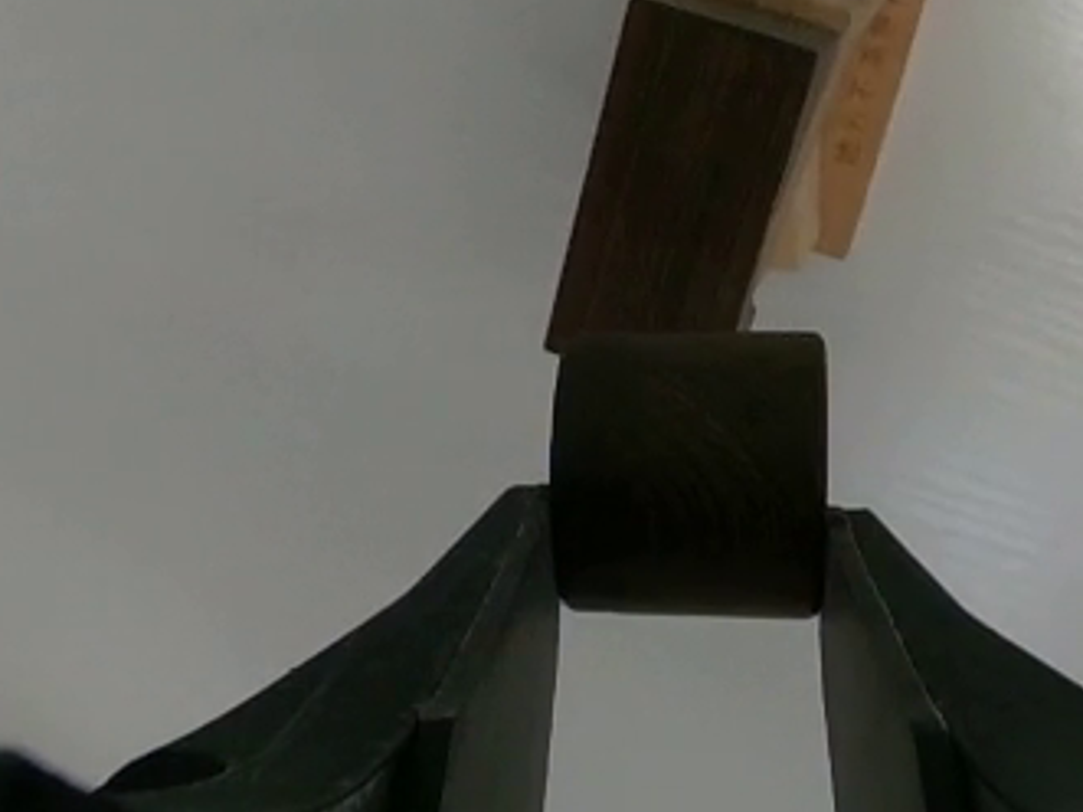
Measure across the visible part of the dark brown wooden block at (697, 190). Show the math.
Real span ≈ 3.0 cm
Edges: (589, 161), (772, 211)
Span in pixels = √((772 - 589)² + (211 - 161)²) = 190 px
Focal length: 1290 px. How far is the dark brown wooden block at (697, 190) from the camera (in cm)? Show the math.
Distance = focal length · real span / span in pixels = 1290 · 3.0 / 190 = 20.4 cm
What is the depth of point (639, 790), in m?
0.365
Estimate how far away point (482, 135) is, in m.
0.314
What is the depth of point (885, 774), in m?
0.092
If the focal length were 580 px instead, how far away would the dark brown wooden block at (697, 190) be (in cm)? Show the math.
Distance = focal length · real span / span in pixels = 580 · 3.0 / 190 = 9.2 cm
